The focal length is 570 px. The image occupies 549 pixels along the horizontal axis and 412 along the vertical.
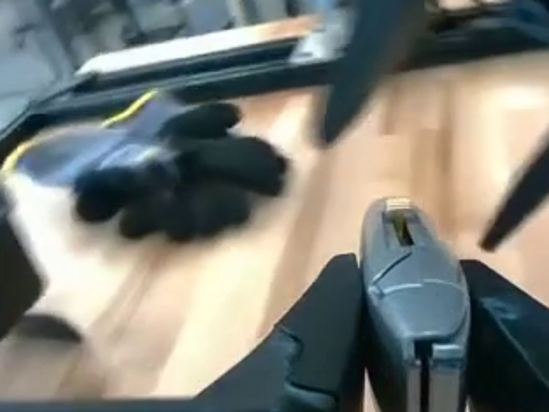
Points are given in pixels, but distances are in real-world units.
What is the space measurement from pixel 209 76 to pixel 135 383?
31.9 centimetres

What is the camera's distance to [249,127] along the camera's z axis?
47.1cm

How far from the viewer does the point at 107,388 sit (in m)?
0.299

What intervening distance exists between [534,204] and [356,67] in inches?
2.04

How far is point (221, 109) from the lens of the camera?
46.0cm

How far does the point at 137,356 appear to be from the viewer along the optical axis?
0.309 meters

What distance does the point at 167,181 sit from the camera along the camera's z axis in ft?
1.244

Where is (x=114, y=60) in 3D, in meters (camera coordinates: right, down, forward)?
(-0.186, -0.174, 0.702)

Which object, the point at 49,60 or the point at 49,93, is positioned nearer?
the point at 49,93

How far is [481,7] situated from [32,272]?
405 millimetres

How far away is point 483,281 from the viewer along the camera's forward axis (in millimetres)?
90

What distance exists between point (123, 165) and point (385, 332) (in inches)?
13.42

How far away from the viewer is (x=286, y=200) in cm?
37.4

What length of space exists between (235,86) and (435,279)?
45.3 centimetres

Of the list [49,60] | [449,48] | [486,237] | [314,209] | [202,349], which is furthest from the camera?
[49,60]

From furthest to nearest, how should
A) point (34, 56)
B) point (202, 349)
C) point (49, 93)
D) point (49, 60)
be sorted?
point (34, 56) > point (49, 60) > point (49, 93) > point (202, 349)

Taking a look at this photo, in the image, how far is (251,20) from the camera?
45.19 inches

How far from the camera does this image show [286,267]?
1.061 ft

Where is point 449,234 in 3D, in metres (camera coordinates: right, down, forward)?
(0.095, 0.015, 0.298)

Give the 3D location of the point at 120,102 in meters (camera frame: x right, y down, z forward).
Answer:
(-0.141, -0.097, 0.553)

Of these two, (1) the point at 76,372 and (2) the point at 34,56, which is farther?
(2) the point at 34,56

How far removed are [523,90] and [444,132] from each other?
0.071 metres

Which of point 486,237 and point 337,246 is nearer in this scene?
point 486,237
